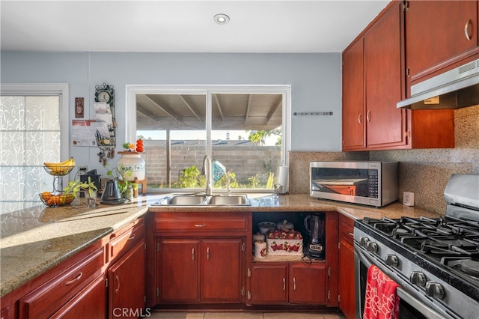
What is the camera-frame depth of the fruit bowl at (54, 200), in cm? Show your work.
Edge pixels: (39, 196), (74, 199)
Real size across the line of sight: about 26.4 cm
Size in pixels = sqrt((74 - 39)^2 + (199 - 196)^2) = 35 px
Focal length: about 240 px
Distance = focal length * real size / size in pixels = 240 * 26.4 / 35 = 181.0 cm
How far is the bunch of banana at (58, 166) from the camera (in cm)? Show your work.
Edge pixels: (44, 169), (75, 163)
Real size across the line of sight: about 24.9 cm
Size in pixels = sqrt((75 - 44)^2 + (169 - 163)^2) = 32 px
Distance = focal length * real size / size in pixels = 240 * 24.9 / 32 = 186.8 cm
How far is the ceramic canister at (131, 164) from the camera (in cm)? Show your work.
Edge pixels: (131, 151), (131, 180)
Real size across the line of sight: about 27.4 cm
Size in pixels = 180 - 151 = 29 px
Distance = focal length * real size / size in pixels = 240 * 27.4 / 29 = 226.8 cm
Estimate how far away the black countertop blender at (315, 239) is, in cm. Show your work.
Edge pixels: (313, 213), (314, 259)
Real size across the line of sight: about 36.2 cm
Size in pixels = sqrt((314 - 313)^2 + (259 - 213)^2) = 46 px
Distance = focal length * real size / size in pixels = 240 * 36.2 / 46 = 188.9 cm
